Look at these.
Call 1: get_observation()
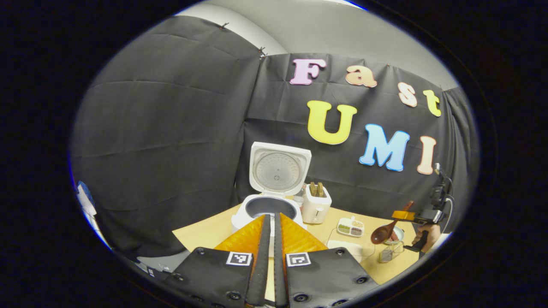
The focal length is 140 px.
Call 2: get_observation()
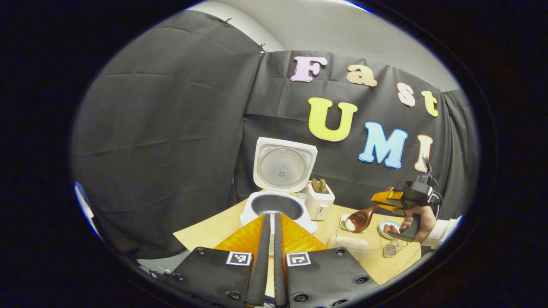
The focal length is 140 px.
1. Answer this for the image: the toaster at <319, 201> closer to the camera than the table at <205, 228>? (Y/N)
N.
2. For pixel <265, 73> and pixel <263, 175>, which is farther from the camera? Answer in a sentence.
Of pixel <265, 73> and pixel <263, 175>, the one farther from the camera is pixel <265, 73>.
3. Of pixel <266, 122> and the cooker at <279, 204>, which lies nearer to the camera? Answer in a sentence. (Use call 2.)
Depth-wise, of pixel <266, 122> and the cooker at <279, 204>, the nearer is the cooker at <279, 204>.
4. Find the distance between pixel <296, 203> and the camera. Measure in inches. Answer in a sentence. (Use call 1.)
The distance from the camera to pixel <296, 203> is 23.2 in.
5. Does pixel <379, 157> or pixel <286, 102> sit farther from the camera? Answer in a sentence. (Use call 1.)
In terms of distance to the camera, between pixel <379, 157> and pixel <286, 102> the larger belongs to pixel <286, 102>.
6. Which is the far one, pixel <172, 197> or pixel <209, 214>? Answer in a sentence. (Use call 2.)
Between pixel <209, 214> and pixel <172, 197>, the one that lies farther from the camera is pixel <209, 214>.
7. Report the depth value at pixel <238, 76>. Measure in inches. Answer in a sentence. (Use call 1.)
The z-distance from the camera to pixel <238, 76> is 37.0 in.
